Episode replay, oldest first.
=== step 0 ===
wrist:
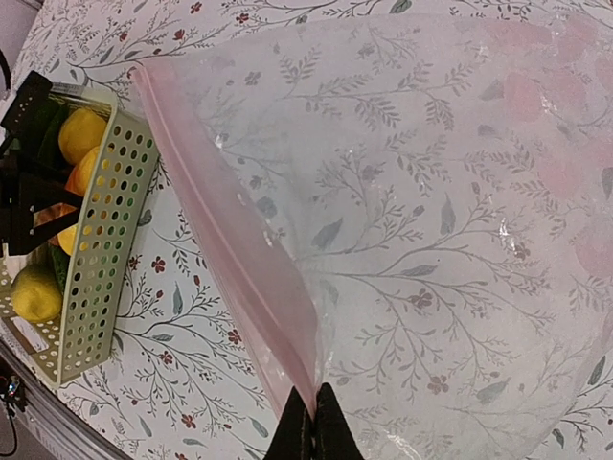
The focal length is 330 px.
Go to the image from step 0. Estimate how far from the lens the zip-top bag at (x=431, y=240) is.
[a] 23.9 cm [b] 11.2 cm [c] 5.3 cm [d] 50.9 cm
[a]
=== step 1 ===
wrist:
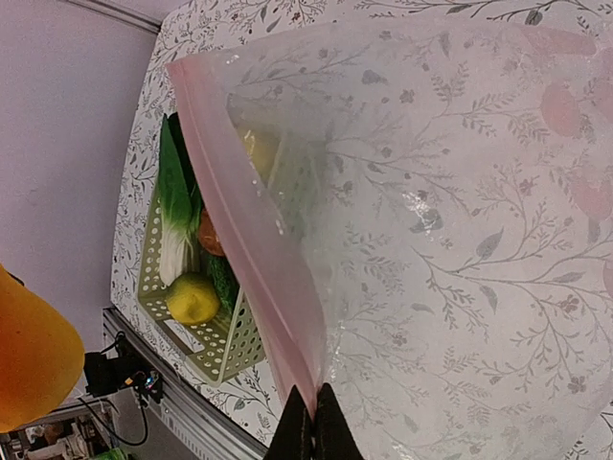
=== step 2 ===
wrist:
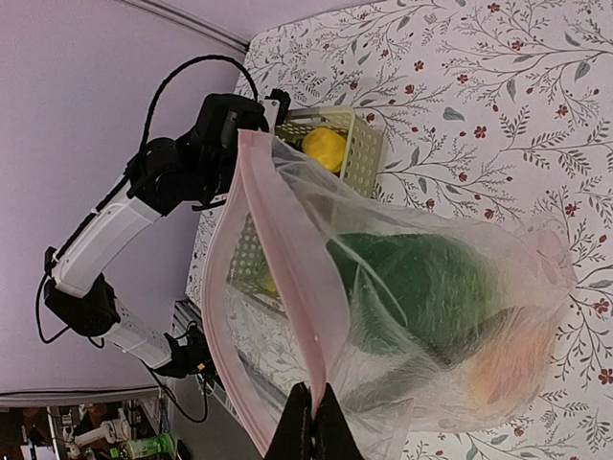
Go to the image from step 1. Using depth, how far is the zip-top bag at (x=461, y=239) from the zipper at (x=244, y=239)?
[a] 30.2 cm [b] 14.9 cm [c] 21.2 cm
[c]
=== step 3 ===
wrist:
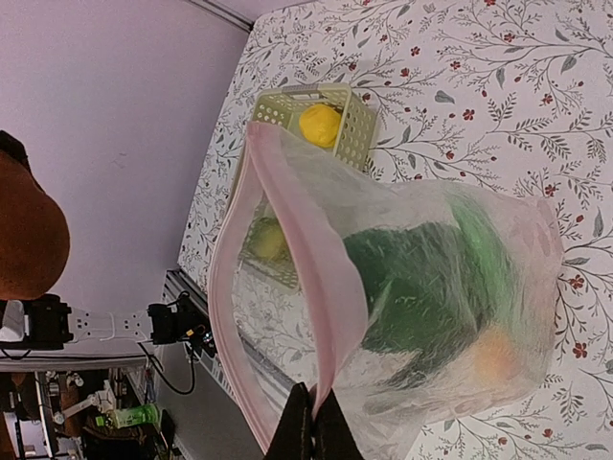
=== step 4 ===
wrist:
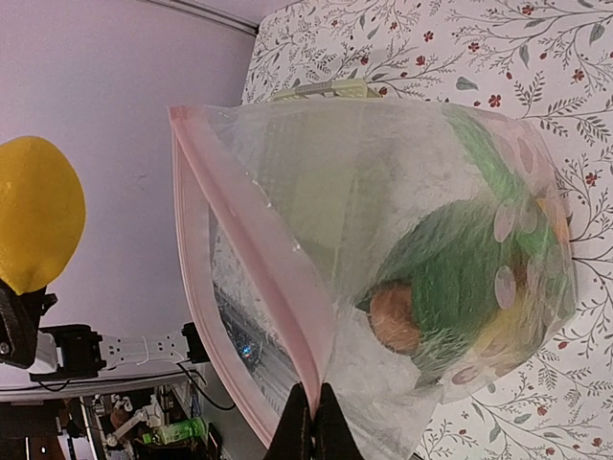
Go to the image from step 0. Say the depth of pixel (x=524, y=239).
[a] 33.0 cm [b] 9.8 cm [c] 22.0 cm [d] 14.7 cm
[c]
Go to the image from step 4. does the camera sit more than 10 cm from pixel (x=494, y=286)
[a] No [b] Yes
[b]
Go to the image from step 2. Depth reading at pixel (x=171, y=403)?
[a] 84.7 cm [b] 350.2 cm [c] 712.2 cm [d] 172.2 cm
[a]
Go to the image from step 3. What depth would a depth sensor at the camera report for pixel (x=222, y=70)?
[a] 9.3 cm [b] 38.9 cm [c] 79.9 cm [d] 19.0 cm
[c]
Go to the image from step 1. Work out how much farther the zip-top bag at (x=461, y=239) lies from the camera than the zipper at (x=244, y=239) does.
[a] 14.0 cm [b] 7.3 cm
[a]
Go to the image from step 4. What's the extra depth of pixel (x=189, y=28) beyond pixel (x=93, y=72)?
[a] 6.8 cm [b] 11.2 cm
[b]
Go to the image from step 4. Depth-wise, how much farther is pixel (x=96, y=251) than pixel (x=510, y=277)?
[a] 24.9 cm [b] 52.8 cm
[b]
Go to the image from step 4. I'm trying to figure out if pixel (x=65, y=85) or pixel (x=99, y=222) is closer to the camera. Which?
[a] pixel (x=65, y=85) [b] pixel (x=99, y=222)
[a]
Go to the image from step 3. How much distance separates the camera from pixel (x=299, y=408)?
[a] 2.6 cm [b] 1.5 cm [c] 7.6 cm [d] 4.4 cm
[c]
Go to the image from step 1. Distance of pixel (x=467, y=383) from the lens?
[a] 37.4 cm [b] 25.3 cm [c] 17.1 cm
[b]
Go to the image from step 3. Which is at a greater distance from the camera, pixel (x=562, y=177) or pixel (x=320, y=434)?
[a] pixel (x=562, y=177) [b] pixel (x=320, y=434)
[a]
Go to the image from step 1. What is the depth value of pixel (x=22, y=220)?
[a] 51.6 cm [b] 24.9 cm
[a]
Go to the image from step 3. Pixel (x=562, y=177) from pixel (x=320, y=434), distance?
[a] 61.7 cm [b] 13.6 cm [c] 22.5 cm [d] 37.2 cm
[d]
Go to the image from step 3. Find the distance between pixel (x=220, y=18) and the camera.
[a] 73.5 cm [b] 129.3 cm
[a]
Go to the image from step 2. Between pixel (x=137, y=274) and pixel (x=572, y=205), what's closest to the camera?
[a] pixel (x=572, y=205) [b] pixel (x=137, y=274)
[a]
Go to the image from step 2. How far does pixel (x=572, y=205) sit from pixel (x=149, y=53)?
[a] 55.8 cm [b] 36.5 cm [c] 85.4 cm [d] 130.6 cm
[c]
